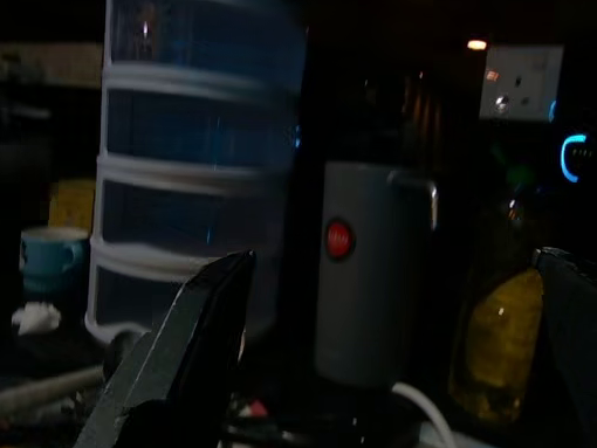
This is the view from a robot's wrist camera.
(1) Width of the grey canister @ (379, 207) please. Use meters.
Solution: 0.112 meters or so.
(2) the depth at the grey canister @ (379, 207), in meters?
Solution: The grey canister @ (379, 207) sits about 0.485 meters away.
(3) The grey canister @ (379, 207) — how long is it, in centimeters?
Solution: Probably 23.6 centimeters.
